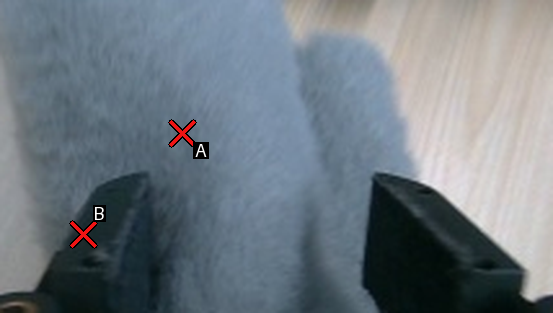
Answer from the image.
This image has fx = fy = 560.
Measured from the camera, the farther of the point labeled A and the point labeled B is the point labeled A.
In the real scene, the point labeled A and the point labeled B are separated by 3.8 cm, point to point.
